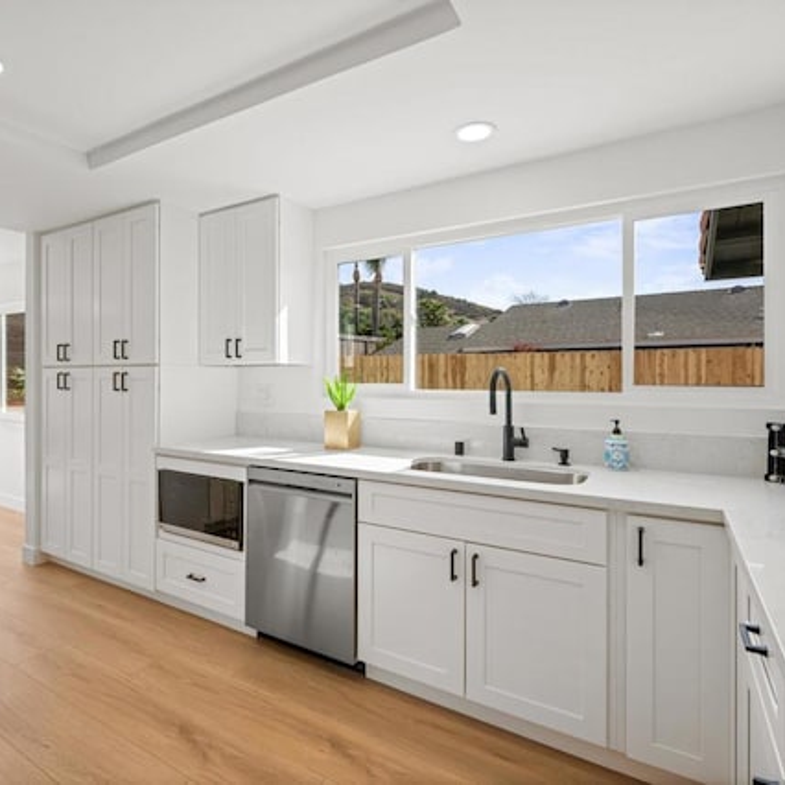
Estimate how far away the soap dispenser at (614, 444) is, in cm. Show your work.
Opposite edges: (616, 418), (616, 470)
True span ≈ 21.7 cm
Span in the image = 470 - 418 = 52 px
Focal length ≈ 560 px
Depth = focal length × true span / span in the image = 560 × 21.7 / 52 = 233.7 cm
